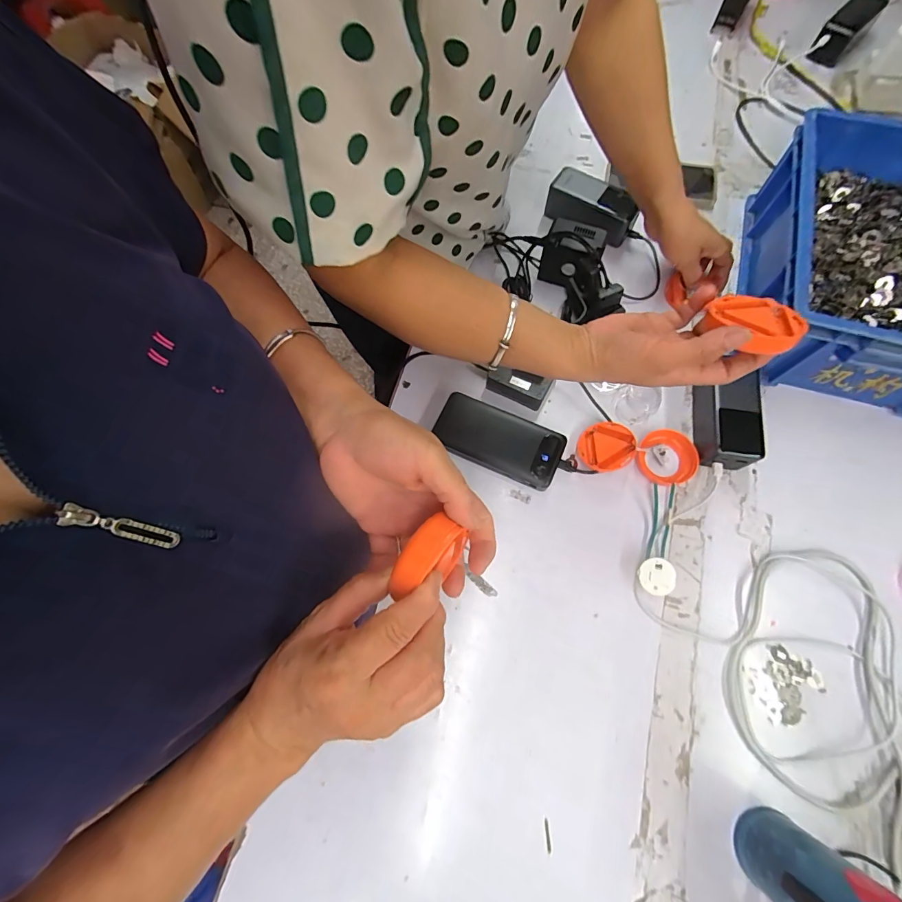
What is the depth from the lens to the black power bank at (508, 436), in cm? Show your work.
Opposite edges: (437, 417), (558, 466)
Actual size across the line of sight ≈ 16.2 cm
Apparent size = √((558 - 437)² + (466 - 417)²) = 131 px
Focal length ≈ 410 px
Depth = focal length × actual size / apparent size = 410 × 16.2 / 131 = 50.7 cm
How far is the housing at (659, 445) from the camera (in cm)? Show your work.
Opposite edges: (635, 458), (699, 458)
Actual size across the line of sight ≈ 7.8 cm
Apparent size = 699 - 635 = 64 px
Depth = focal length × actual size / apparent size = 410 × 7.8 / 64 = 50.0 cm
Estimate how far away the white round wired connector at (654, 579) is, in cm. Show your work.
Opposite edges: (656, 557), (656, 596)
Actual size across the line of sight ≈ 4.4 cm
Apparent size = 596 - 557 = 39 px
Depth = focal length × actual size / apparent size = 410 × 4.4 / 39 = 46.3 cm
